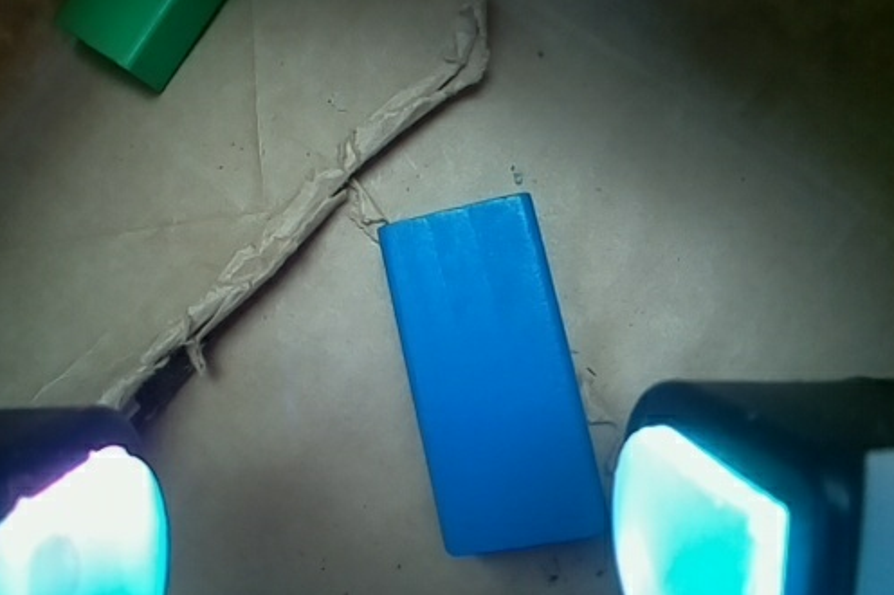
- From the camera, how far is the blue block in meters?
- 0.106 m
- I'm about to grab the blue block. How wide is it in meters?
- 0.028 m
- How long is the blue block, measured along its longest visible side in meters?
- 0.059 m
